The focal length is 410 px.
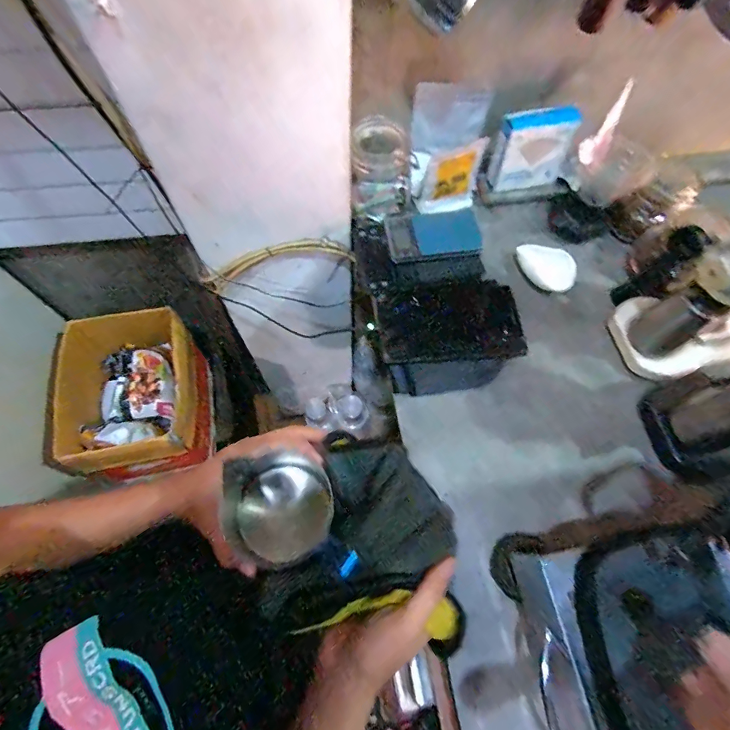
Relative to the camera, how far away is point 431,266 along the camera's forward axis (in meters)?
0.621

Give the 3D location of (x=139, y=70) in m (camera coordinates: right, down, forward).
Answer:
(-0.245, -0.320, 0.443)

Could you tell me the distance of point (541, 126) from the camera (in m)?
0.619

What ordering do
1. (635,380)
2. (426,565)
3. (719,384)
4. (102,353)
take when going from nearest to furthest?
(426,565) → (719,384) → (635,380) → (102,353)

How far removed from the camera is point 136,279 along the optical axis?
2.926 feet

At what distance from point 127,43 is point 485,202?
21.40 inches

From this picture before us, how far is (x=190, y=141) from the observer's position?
54.9 cm

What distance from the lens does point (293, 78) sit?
52.0 centimetres

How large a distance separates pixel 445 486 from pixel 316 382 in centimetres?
64.6

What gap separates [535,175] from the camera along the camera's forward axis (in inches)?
27.05

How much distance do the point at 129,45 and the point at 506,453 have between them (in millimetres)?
630

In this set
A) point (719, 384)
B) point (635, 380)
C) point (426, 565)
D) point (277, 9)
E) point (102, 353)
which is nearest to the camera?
point (426, 565)

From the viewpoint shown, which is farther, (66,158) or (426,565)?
(66,158)

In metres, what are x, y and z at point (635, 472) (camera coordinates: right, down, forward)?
(0.352, 0.140, 0.532)

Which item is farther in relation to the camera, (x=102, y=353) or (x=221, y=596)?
(x=102, y=353)

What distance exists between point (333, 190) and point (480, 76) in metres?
0.266

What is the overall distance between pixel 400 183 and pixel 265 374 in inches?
24.12

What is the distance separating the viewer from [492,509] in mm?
522

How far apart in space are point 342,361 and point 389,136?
1.950 feet

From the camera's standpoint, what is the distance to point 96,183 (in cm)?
67.6

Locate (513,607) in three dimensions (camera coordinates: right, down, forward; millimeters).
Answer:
(169, 276, 464)

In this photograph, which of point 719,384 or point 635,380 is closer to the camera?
point 719,384

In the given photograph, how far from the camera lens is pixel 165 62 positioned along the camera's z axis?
0.448m
